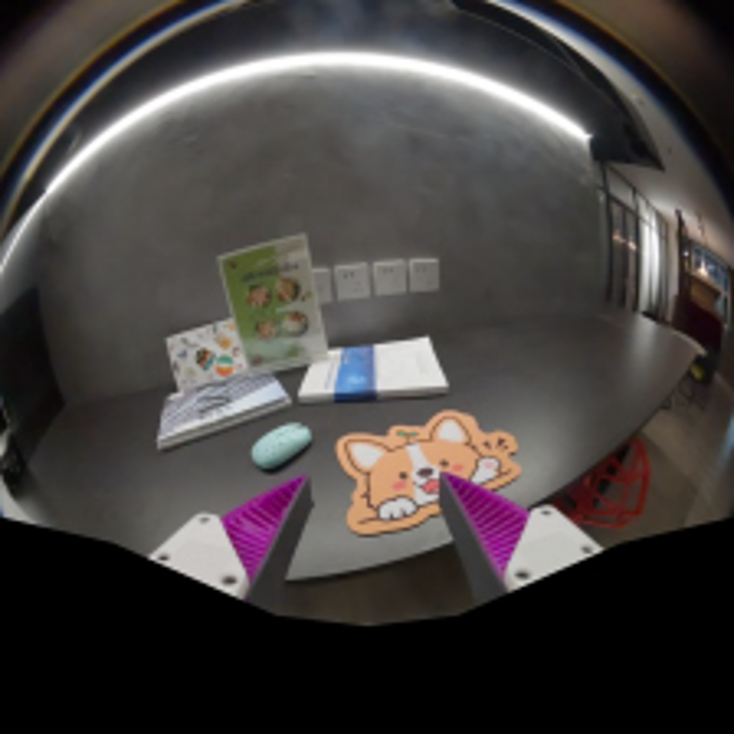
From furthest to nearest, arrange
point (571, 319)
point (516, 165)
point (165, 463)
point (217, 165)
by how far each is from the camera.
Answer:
point (571, 319), point (516, 165), point (217, 165), point (165, 463)

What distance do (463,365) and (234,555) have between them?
659 millimetres

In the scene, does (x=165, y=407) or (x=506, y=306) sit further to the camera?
(x=506, y=306)

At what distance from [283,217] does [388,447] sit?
1.911ft

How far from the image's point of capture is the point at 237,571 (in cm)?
6.3

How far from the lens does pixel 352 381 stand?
595 millimetres

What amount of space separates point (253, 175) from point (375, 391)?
604 mm

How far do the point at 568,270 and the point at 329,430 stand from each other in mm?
1085

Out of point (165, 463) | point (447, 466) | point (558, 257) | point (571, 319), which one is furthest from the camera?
point (571, 319)

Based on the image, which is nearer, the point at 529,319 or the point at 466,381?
the point at 466,381

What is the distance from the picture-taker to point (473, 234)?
754mm

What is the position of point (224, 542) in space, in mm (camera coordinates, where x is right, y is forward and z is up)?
(-51, 77, -63)

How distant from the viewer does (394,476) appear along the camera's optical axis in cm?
37.5

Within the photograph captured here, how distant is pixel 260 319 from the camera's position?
643 millimetres

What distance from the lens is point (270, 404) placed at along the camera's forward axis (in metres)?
0.54

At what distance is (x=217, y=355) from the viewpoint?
681mm

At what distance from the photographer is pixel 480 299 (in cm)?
84.9

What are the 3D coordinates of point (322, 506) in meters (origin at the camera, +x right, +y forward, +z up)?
(-0.058, 0.339, -0.182)

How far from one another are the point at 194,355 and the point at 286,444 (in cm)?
43.4

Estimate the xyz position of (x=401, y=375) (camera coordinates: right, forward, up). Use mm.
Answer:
(71, 602, -19)

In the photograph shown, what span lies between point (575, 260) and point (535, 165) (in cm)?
42.6

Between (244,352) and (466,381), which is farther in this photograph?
(244,352)

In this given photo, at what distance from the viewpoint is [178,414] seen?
21.01 inches
